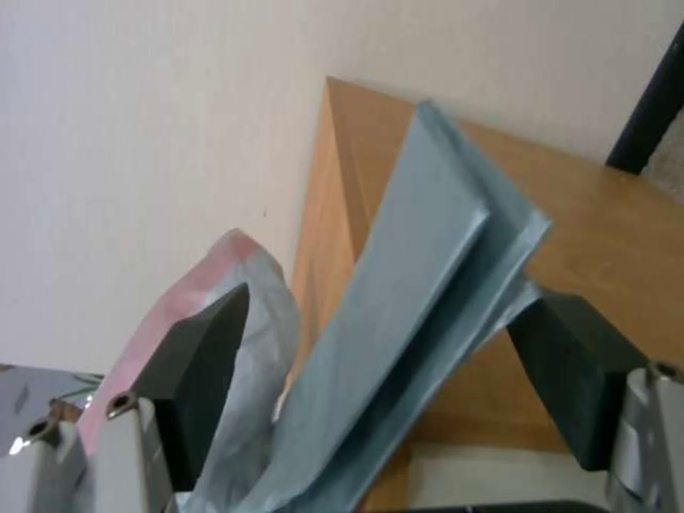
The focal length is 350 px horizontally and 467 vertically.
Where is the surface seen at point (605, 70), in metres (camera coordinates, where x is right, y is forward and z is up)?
(0.315, 0.409, 0.170)

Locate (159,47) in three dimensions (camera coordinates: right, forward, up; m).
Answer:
(-0.193, 0.357, 0.167)

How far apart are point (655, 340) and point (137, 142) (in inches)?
19.50

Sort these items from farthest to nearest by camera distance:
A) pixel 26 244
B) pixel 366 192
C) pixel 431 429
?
pixel 26 244 → pixel 366 192 → pixel 431 429

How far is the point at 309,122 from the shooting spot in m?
0.408

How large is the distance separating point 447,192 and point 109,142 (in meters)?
0.432

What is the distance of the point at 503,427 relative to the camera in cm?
14.4

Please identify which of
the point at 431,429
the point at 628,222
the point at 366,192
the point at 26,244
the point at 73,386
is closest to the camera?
the point at 431,429

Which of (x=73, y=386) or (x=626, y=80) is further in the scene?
(x=73, y=386)

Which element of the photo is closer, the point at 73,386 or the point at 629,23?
the point at 629,23

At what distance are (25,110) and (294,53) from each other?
0.970ft

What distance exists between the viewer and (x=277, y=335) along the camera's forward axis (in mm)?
205

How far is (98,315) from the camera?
0.493m

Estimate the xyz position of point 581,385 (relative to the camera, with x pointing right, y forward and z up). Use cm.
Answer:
(6.3, 9.0, -2.5)

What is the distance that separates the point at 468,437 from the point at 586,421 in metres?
0.061

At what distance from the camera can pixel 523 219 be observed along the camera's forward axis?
80 mm

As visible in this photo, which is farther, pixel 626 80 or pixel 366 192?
pixel 626 80

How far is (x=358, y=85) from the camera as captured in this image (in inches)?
15.47

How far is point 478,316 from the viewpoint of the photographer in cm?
8.7

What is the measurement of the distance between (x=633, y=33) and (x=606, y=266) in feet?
0.888

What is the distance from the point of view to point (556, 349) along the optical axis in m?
0.099

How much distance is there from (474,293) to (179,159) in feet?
1.337

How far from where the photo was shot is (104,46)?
1.153 ft
